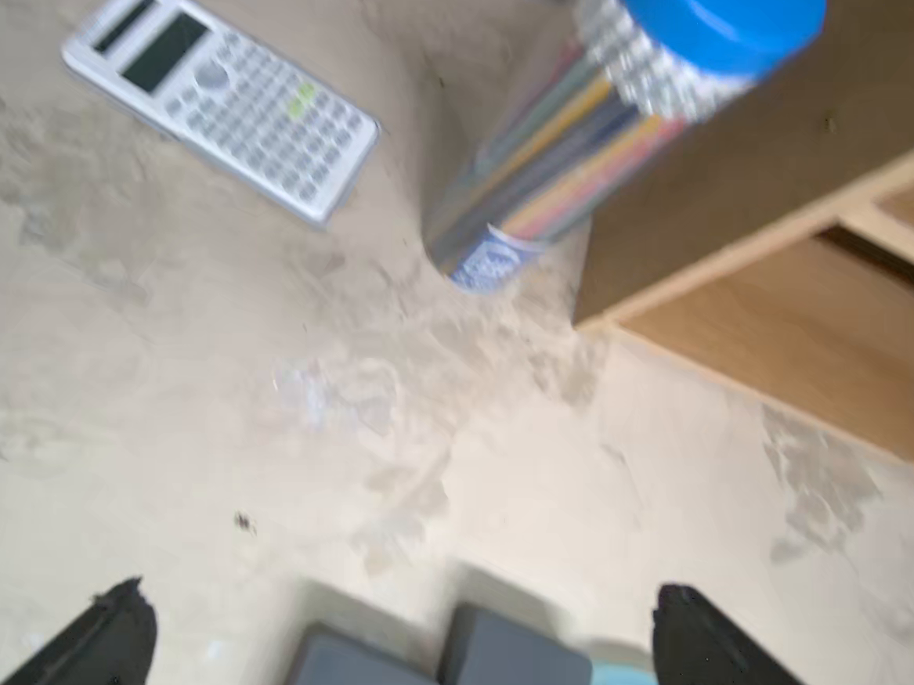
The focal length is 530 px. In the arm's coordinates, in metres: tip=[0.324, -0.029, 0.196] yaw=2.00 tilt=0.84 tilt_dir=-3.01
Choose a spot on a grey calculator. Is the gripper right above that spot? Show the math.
Grey calculator: pixel (184, 70)
Where the gripper would land: (296, 542)
Offset right in the image: about -0.080 m
Offset up in the image: about 0.245 m
Image right, in the arm's axes = (cos(yaw), sin(yaw)) = (cos(2.00), sin(2.00)) = (-0.416, 0.909)
Image up, in the arm's axes = (-sin(yaw), cos(yaw)) = (-0.909, -0.416)
Move = offset right * image right + offset up * image up = -0.080 * (-0.416, 0.909) + 0.245 * (-0.909, -0.416) = (-0.189, -0.175) m
New position = tip + move = (0.324, -0.029) + (-0.189, -0.175) = (0.135, -0.204) m
Distance to move = sqrt((-0.189)^2 + (-0.175)^2) = 0.258 m
Lined up (within 0.02 m)? 0.258 >= 0.02, so no
